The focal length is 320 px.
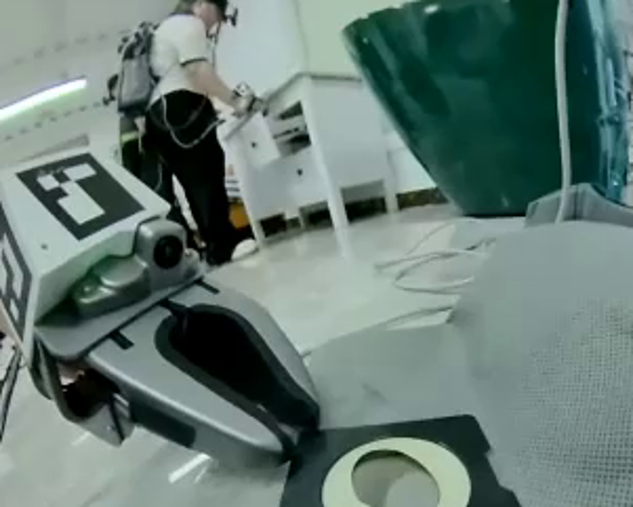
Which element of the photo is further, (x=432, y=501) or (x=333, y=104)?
(x=333, y=104)

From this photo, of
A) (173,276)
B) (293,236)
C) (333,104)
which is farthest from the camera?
(293,236)

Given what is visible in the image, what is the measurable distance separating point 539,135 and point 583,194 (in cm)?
55.2

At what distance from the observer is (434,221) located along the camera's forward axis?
1.008 m

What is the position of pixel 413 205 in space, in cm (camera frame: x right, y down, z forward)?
(54.7, -30.0, 187.4)

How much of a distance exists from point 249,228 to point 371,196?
1182 millimetres

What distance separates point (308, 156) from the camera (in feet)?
5.597

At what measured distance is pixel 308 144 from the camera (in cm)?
168.0

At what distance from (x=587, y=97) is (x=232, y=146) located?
2.006 m

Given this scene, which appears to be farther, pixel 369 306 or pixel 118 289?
pixel 369 306

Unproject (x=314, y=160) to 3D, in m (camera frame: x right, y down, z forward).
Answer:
(-0.018, -0.460, 1.685)

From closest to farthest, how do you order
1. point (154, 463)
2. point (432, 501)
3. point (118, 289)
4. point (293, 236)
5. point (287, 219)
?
1. point (432, 501)
2. point (118, 289)
3. point (154, 463)
4. point (293, 236)
5. point (287, 219)

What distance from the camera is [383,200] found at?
2.024 meters

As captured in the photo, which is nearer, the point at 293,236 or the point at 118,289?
the point at 118,289

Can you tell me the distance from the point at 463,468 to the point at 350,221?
1.863 m

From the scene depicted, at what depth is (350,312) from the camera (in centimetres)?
38.4

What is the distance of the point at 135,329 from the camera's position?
0.492 feet

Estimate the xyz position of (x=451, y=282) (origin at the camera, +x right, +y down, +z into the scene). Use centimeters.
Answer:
(16.3, 3.0, 37.1)

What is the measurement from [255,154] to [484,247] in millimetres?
1394

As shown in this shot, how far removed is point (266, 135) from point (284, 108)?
243mm

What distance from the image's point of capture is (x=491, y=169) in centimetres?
79.8

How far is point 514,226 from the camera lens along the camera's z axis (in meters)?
0.677

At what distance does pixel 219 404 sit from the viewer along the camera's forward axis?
12.7 centimetres
